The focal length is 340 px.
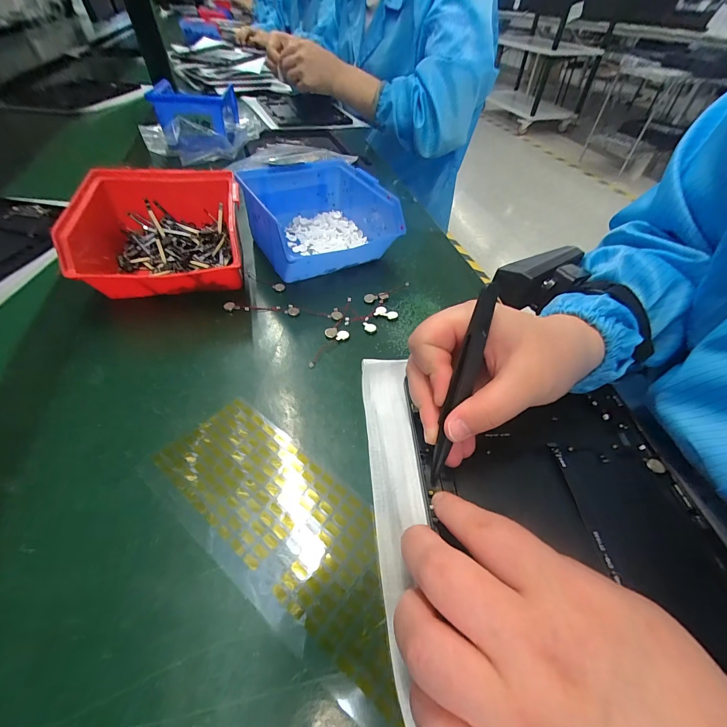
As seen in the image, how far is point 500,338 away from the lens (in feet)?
0.597

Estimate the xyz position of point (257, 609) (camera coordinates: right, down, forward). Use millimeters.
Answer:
(-47, 110, 150)

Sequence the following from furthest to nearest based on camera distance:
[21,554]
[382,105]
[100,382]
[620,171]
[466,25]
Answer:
[620,171]
[382,105]
[466,25]
[100,382]
[21,554]

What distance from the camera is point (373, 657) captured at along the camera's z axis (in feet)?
0.472

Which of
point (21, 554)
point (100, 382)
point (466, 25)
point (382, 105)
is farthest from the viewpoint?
point (382, 105)

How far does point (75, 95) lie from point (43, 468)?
98.5 cm

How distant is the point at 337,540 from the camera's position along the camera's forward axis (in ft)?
0.568

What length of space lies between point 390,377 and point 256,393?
0.095 metres

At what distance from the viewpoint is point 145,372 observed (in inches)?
9.24

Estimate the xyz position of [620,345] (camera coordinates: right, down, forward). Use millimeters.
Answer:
(155, -11, 203)

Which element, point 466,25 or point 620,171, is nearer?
point 466,25

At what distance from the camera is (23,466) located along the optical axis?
0.590 feet

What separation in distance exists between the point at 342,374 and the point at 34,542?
7.25 inches

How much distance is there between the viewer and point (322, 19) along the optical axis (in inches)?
35.88

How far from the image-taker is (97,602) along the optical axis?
147 mm

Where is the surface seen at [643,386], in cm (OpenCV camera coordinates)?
(20.8, 1.7, 25.0)

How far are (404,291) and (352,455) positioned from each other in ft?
0.580

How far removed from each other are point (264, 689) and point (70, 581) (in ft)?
0.324

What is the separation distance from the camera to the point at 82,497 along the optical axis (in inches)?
6.85

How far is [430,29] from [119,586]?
710mm

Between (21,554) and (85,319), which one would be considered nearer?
(21,554)

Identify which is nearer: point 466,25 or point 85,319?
point 85,319

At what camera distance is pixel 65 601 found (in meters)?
0.146
